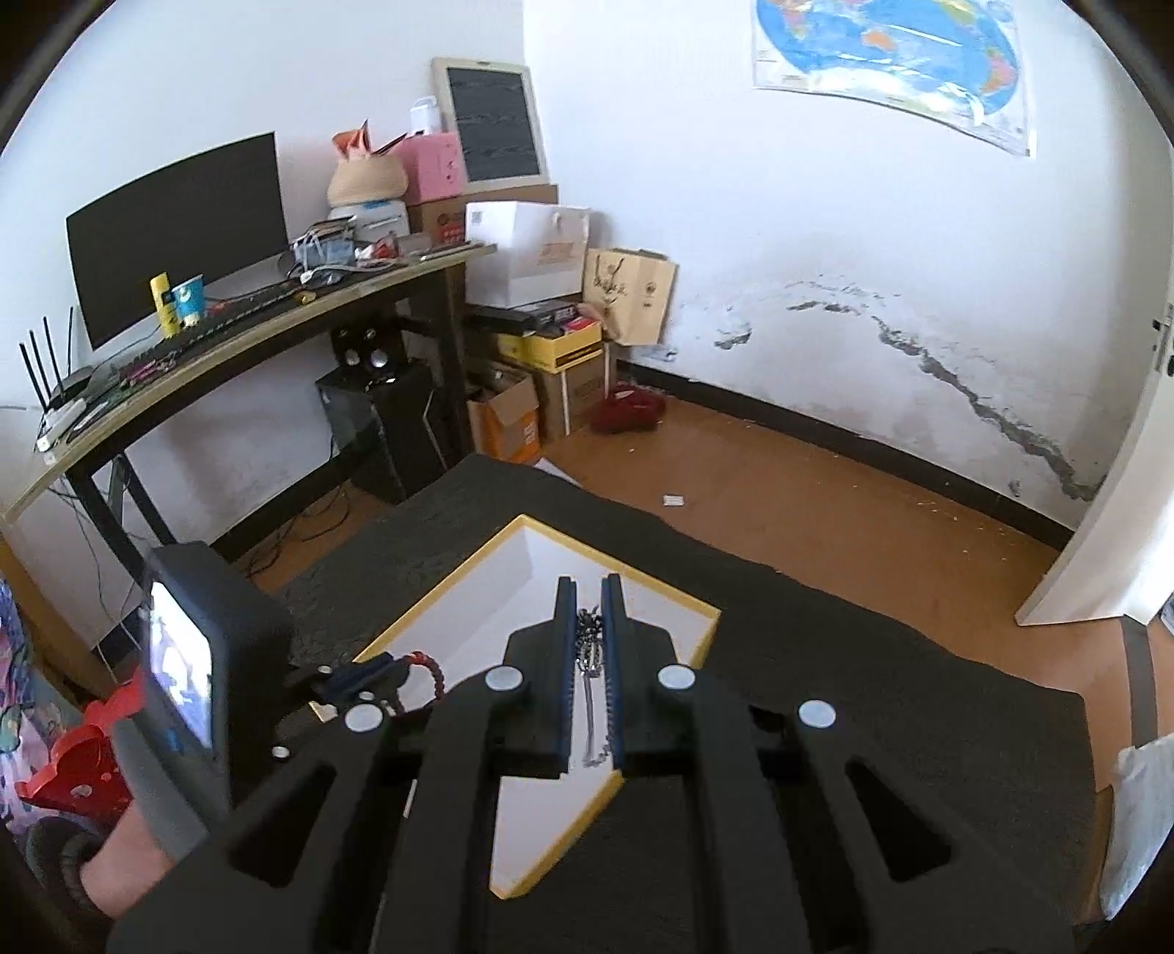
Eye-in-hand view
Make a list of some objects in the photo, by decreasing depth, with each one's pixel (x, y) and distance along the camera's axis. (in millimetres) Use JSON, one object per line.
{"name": "brown paper bag", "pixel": [631, 290], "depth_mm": 1496}
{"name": "white cardboard box", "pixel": [540, 255], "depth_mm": 1306}
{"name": "black computer case", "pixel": [392, 434], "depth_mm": 1144}
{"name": "pink box", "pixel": [434, 164], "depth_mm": 1081}
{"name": "white cardboard box", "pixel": [466, 623], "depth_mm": 478}

